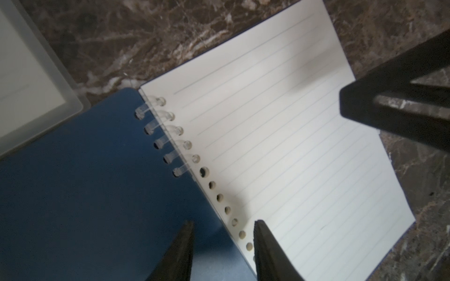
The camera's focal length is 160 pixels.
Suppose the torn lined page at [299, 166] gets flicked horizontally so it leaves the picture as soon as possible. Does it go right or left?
right
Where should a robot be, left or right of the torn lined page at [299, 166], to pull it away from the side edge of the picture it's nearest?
left
